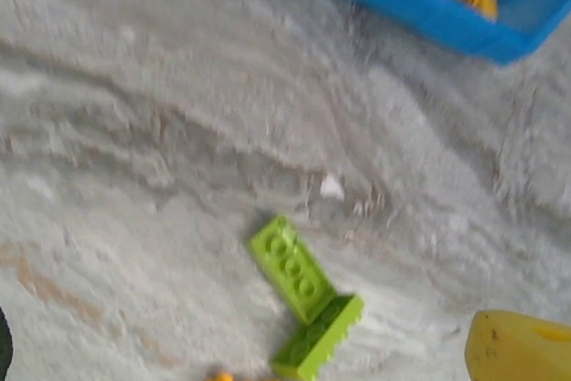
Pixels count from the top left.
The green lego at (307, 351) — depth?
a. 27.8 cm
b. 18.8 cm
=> a
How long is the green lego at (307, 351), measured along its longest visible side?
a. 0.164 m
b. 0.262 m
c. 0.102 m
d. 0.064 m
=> d
